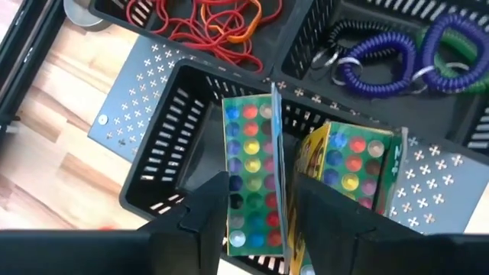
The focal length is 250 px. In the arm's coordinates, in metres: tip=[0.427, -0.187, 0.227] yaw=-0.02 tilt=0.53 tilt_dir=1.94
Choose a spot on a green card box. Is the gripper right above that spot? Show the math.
Green card box: at (250, 165)
Where the gripper would land: (266, 181)
Error right in the picture: about -0.006 m
Error up in the picture: about 0.007 m
Picture right, in the arm's axes = (cos(yaw), sin(yaw)) = (cos(-0.02), sin(-0.02)) = (1.000, -0.020)
Picture up, in the arm's axes = (-sin(yaw), cos(yaw)) = (0.020, 1.000)
Move = error right * picture right + error up * picture up = -0.006 * (1.000, -0.020) + 0.007 * (0.020, 1.000) = (-0.006, 0.007) m
Goal = tip + move = (0.427, -0.187) + (-0.006, 0.007) = (0.421, -0.180) m
Distance to move = sqrt((-0.006)^2 + 0.007^2) = 0.009 m
Lined up (within 0.02 m)? 0.009 < 0.02, so yes
